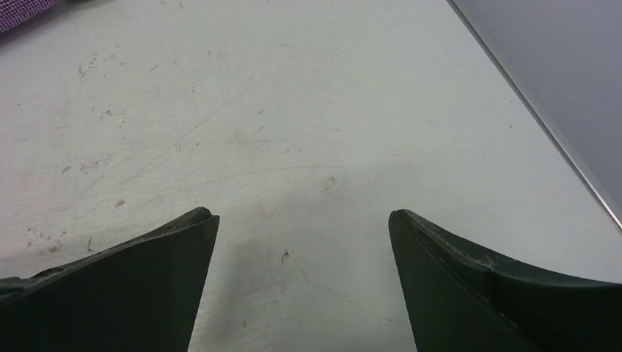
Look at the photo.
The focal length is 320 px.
Operator: Depth-wise, which is further back, pixel (271, 240) or pixel (494, 136)?
Robot: pixel (494, 136)
Operator: Check whether pixel (282, 174) lies at a greater depth than pixel (595, 19). (yes/no)
Robot: No.
Operator: Is pixel (165, 114) more in the foreground than pixel (531, 83)? (yes/no)
Robot: Yes.
Operator: How far does pixel (579, 199) lie from the point of view of this shot, in cm?
Robot: 22.2
Operator: What is the direct line distance between pixel (282, 174) and pixel (579, 199), in cm?
Robot: 21.0
